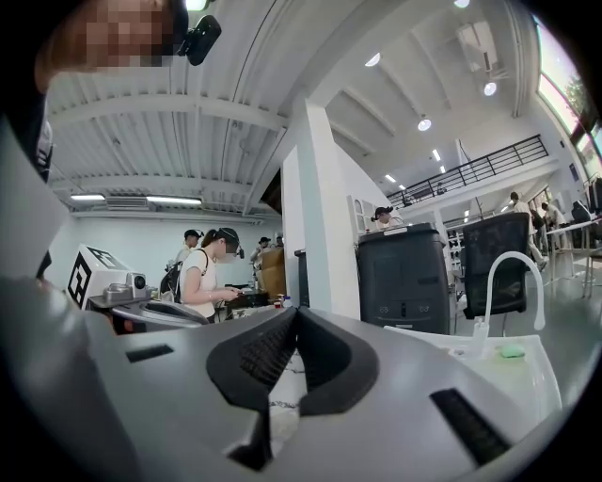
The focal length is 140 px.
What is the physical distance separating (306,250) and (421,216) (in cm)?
489.2

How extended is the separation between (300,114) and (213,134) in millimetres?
1280

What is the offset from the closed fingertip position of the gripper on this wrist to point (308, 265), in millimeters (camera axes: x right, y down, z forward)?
(51, 125, 782)

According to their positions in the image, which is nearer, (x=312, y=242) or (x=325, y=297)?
(x=325, y=297)

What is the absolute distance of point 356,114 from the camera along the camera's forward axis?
3672mm

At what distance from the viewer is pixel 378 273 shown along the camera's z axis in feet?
2.62

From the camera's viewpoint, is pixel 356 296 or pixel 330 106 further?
pixel 330 106

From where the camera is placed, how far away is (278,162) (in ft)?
6.40

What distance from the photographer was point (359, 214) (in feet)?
7.09

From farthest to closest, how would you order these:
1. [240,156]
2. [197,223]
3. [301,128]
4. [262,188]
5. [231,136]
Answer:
[197,223] > [262,188] > [240,156] > [231,136] > [301,128]

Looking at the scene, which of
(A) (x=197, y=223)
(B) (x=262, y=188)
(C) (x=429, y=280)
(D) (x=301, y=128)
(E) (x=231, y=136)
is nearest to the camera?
(C) (x=429, y=280)

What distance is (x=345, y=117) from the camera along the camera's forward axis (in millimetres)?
3768

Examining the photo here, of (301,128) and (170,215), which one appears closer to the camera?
(301,128)

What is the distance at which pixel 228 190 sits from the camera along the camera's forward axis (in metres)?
2.63

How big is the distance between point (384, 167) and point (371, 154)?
890 mm

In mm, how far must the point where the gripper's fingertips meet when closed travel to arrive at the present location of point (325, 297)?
700

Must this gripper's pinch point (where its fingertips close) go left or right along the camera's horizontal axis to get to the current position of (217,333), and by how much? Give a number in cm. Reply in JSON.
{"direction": "left", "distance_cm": 3.4}

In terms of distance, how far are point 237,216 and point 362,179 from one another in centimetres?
326.2

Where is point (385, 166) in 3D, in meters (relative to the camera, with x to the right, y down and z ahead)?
(3.512, -2.963, 5.083)

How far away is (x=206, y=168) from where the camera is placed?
6.940 feet

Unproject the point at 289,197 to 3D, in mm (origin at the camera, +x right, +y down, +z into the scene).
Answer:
(-158, -527, 1837)

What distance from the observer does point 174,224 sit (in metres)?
3.07

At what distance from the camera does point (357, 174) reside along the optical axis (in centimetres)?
271.3

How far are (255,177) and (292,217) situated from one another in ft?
4.25

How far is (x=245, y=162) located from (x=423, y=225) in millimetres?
2533

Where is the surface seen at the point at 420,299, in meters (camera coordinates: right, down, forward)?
(0.666, 0.350, 0.614)

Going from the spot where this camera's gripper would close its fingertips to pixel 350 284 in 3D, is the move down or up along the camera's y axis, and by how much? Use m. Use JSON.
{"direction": "down", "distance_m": 0.228}
